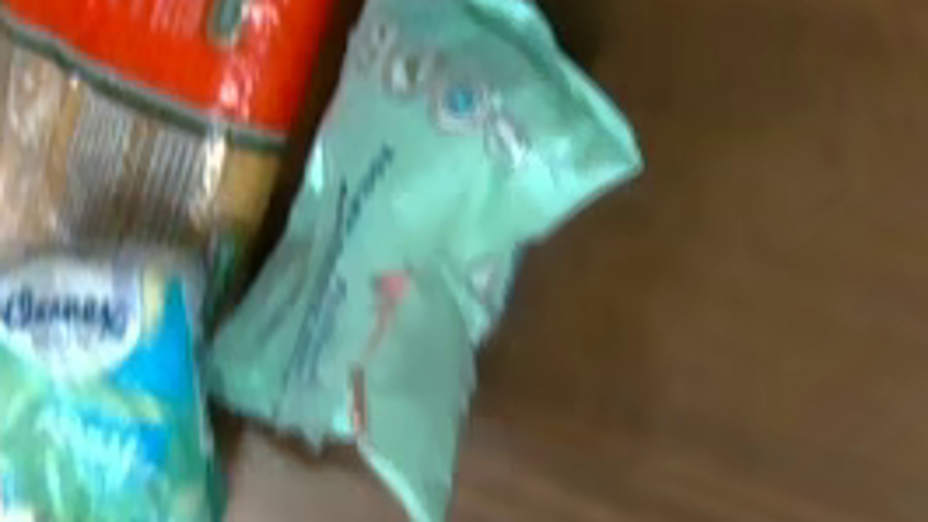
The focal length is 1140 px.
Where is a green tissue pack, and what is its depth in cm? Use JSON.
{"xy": [474, 141], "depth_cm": 22.8}
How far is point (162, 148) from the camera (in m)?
0.27
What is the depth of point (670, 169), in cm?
25.7
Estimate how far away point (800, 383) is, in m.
0.26
